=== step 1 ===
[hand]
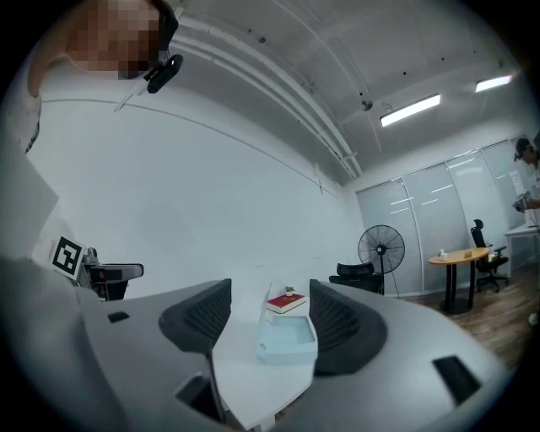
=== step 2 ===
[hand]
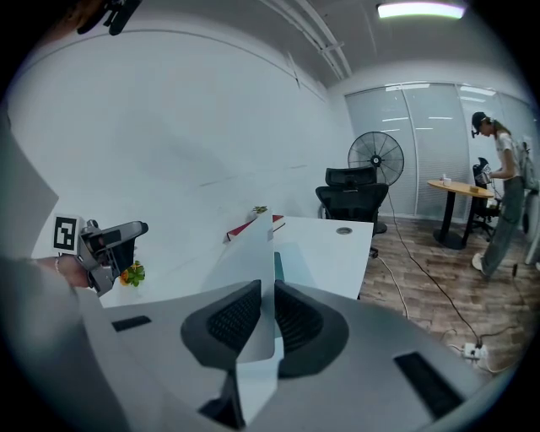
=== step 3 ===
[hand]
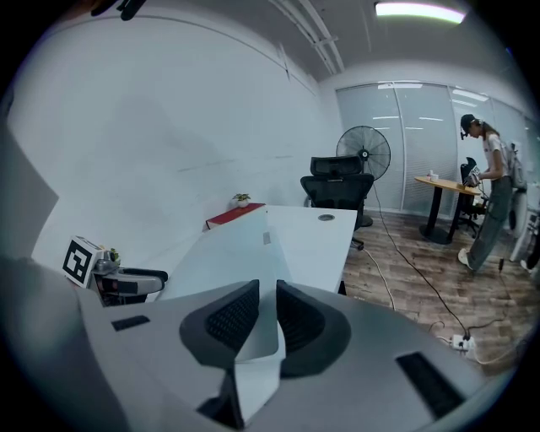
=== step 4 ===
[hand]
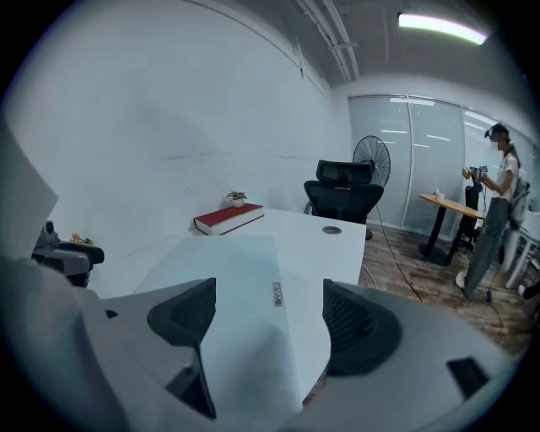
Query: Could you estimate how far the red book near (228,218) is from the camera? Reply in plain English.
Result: From the viewpoint of this photo, the red book near (228,218) is 45.9cm away.
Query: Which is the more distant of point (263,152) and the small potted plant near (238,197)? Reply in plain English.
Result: Between the small potted plant near (238,197) and point (263,152), the one that lies farther from the camera is point (263,152).
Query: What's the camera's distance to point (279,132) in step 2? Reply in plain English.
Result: The camera is separated from point (279,132) in step 2 by 86.7cm.
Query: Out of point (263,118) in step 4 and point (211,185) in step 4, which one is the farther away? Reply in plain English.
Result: From the camera's viewpoint, the farther of point (263,118) in step 4 and point (211,185) in step 4 is point (263,118) in step 4.
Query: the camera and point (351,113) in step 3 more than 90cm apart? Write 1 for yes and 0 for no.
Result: 1
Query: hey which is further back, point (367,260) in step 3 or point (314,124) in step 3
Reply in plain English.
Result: Ranking point (367,260) in step 3 and point (314,124) in step 3 by depth, the farther comes out as point (314,124) in step 3.
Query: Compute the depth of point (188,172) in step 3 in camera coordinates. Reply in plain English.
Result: Along the camera's viewing axis, point (188,172) in step 3 is 50.4cm out.
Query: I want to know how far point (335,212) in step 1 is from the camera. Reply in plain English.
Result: Point (335,212) in step 1 appears at a camera distance of 208.9cm.
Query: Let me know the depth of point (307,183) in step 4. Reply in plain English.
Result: The z-distance from the camera to point (307,183) in step 4 is 83.1cm.
